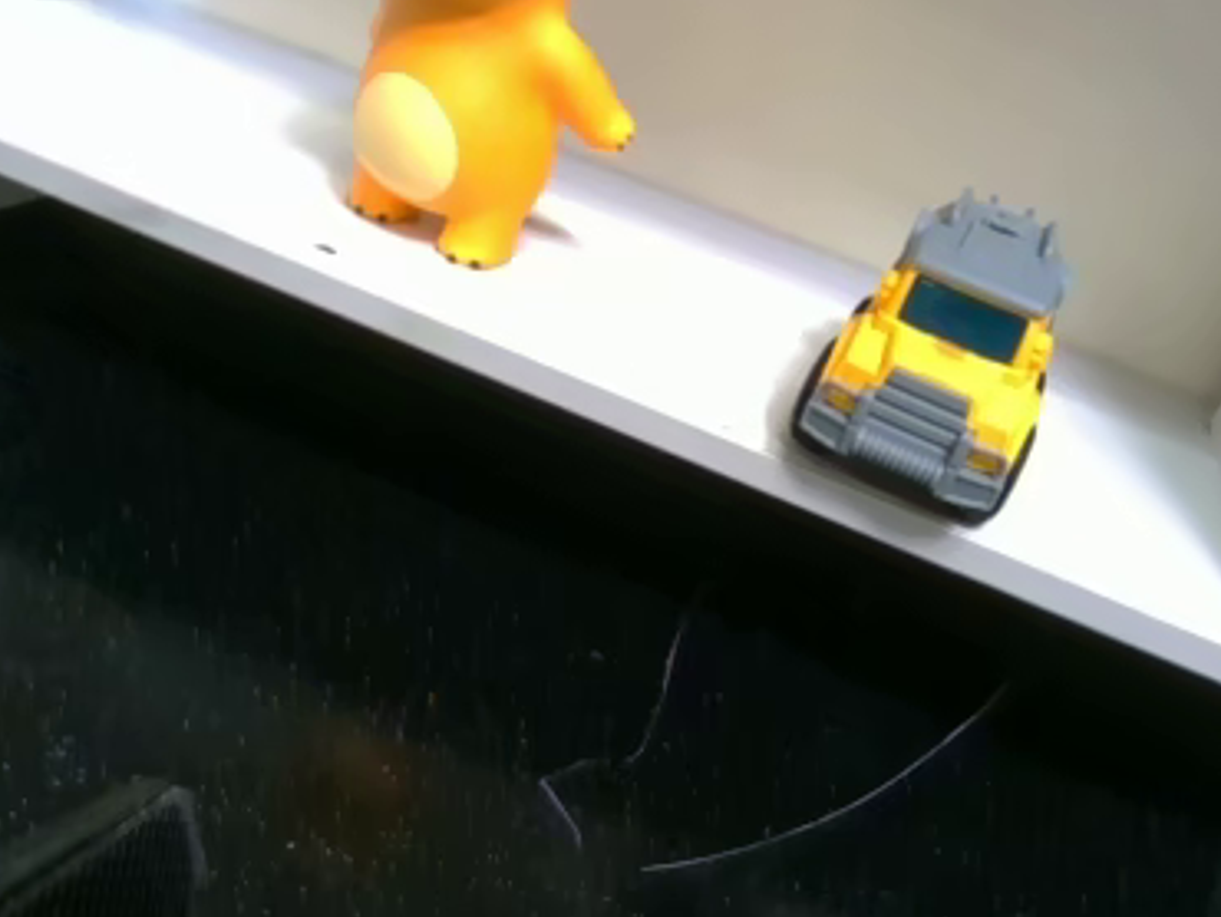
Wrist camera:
Which way should someone move the yellow truck so it appears centred left-to-right in the photo, with the camera unchanged? left
Would a finger opening of 3cm be wide enough for the yellow truck? (Y/N) N
